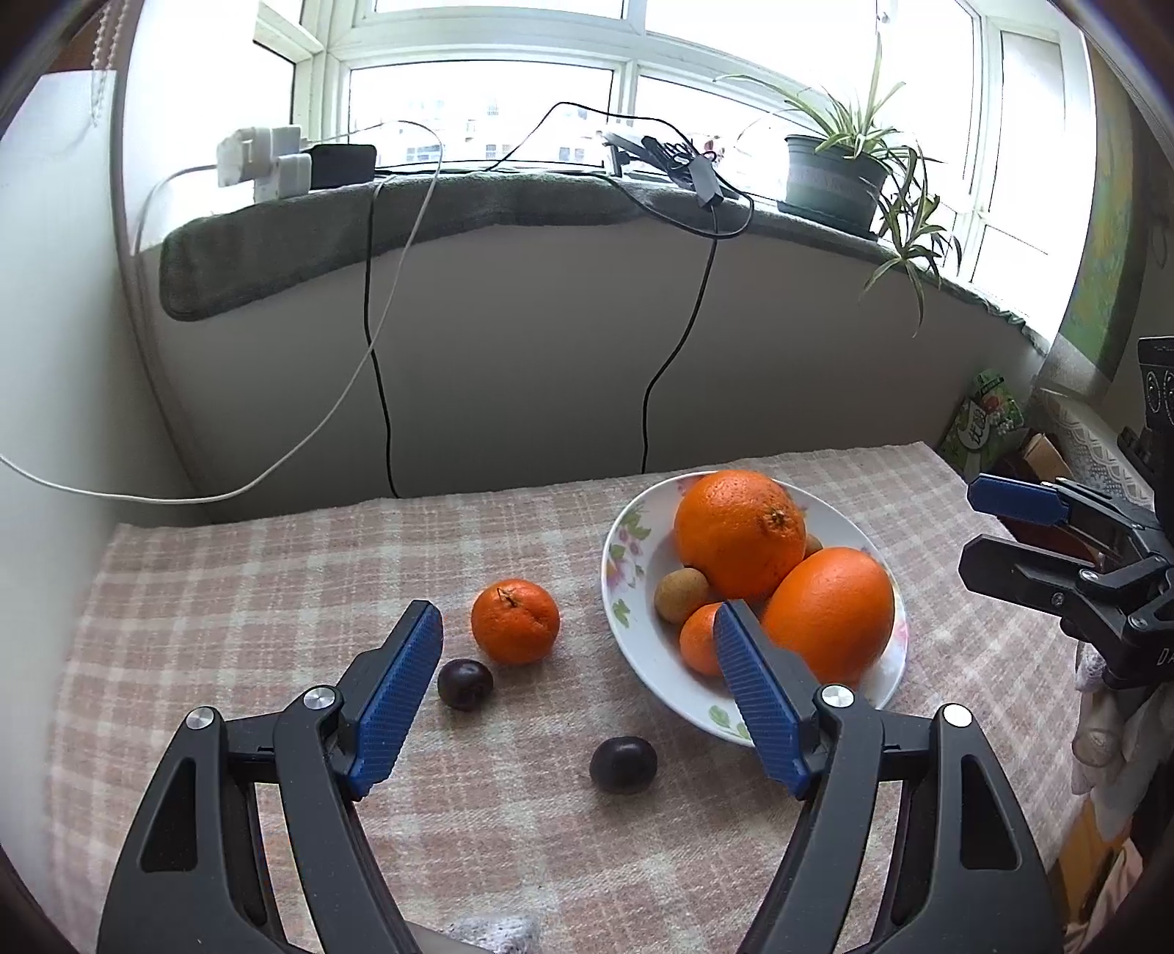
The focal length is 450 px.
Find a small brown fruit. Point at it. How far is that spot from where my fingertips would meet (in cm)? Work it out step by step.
Where the fingertips would meet: pixel (577, 605), depth ≈ 13.1 cm
Small brown fruit: pixel (682, 591), depth ≈ 21.0 cm
Forward = object depth - fingertip depth = 21.0 - 13.1 = 7.9 cm
Right of the fingertips ≈ 5.0 cm
Down from the fingertips ≈ 1.5 cm
Distance = √(forward² + right² + down²) = √(7.9² + 5.0² + 1.5²) = 9.5 cm
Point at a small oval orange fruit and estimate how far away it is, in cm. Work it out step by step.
Location: (515, 614)
Edge pixels: (470, 621), (559, 621)
Apparent size = 559 - 470 = 89 px
Physical size ≈ 4.1 cm
Distance from the camera = focal length · physical size / apparent size = 450 · 4.1 / 89 = 20.7 cm
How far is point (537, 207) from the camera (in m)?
0.30
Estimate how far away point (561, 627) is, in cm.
22.7
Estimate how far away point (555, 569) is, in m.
0.26
